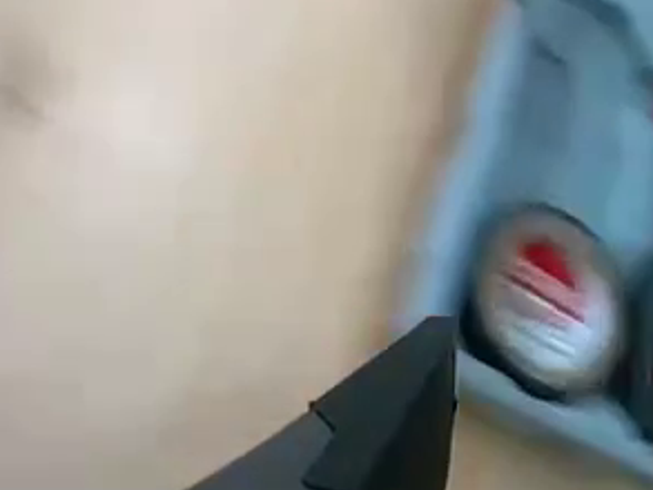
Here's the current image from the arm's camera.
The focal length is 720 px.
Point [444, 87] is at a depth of 17.9 cm.
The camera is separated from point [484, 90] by 16.5 cm.
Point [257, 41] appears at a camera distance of 16.0 cm.
